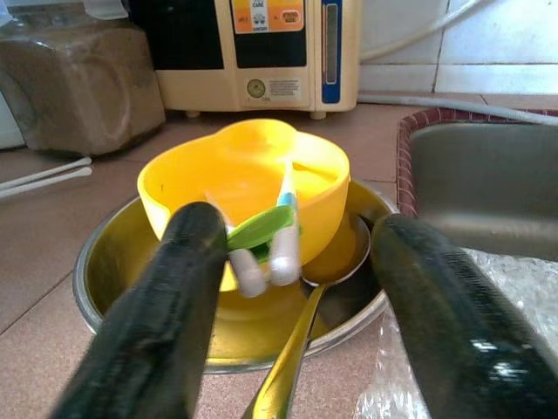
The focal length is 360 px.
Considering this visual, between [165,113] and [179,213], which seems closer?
[179,213]

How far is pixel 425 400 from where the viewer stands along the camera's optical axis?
0.070 m

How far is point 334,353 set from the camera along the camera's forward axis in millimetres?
149

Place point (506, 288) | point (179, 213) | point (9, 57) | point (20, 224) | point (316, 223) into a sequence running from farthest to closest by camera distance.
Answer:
point (9, 57) > point (20, 224) > point (316, 223) > point (506, 288) > point (179, 213)

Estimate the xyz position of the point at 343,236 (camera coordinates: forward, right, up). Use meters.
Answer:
(0.202, 0.036, -0.016)

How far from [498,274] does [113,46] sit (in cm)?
34.7

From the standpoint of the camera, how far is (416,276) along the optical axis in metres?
0.075

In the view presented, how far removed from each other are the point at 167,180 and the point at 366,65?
38.7cm

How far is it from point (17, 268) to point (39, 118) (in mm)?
176

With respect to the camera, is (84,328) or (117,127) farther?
(117,127)

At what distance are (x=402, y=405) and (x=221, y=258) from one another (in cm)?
7.1

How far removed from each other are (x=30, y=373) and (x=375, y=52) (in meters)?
0.493

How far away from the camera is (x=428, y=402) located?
0.224ft

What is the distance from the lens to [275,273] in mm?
94

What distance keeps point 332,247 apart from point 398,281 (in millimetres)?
113

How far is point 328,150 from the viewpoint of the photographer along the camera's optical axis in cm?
21.5

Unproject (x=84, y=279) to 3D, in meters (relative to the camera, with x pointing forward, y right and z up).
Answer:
(0.157, -0.089, -0.032)

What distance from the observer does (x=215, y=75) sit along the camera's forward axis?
1.229 ft

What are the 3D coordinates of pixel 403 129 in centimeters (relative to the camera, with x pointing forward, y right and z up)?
(37.9, 13.1, 8.6)

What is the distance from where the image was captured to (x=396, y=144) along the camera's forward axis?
347mm

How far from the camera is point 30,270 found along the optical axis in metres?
0.217

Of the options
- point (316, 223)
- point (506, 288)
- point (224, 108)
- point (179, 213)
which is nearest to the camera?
point (179, 213)

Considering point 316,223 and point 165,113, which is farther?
point 165,113
